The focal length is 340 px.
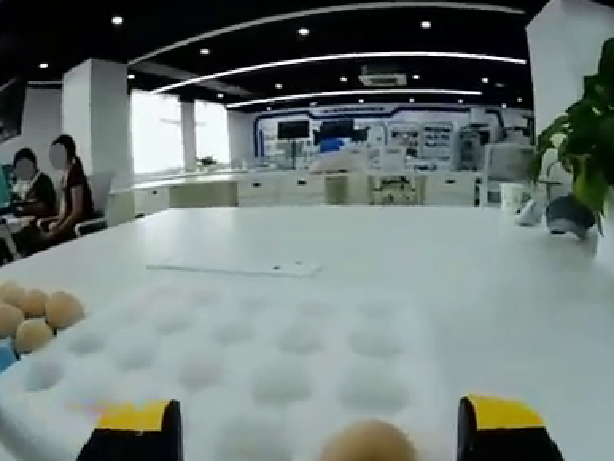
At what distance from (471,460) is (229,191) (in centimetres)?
367.3

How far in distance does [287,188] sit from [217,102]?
14.001 feet

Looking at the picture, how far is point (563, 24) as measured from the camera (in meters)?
1.994

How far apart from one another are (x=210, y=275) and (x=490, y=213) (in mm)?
746

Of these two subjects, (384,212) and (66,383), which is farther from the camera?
(384,212)

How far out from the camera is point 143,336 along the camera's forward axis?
23.2cm

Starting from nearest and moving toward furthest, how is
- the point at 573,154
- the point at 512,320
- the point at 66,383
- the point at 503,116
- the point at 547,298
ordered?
the point at 66,383, the point at 512,320, the point at 547,298, the point at 573,154, the point at 503,116

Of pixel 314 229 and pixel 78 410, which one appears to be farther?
pixel 314 229

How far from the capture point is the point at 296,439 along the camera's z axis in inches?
5.32

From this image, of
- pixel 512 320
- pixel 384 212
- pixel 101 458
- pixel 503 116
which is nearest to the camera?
pixel 101 458

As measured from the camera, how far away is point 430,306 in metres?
0.329

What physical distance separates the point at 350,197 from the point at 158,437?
117.27 inches

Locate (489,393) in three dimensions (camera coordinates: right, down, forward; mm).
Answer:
(125, 112, 187)

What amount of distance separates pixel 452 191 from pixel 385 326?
2537 mm

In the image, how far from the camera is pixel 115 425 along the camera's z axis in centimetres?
7.8

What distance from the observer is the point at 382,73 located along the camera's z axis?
5.664 meters

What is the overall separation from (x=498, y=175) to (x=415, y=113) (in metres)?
3.932

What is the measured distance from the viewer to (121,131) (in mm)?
4264

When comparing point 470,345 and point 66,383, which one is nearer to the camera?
point 66,383

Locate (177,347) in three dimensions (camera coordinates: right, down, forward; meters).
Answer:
(-0.094, 0.083, 0.218)

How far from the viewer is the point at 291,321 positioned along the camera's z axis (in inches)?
9.95

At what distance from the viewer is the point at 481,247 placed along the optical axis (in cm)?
52.6

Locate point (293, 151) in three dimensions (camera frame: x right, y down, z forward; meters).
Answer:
(-0.249, -1.430, 5.979)
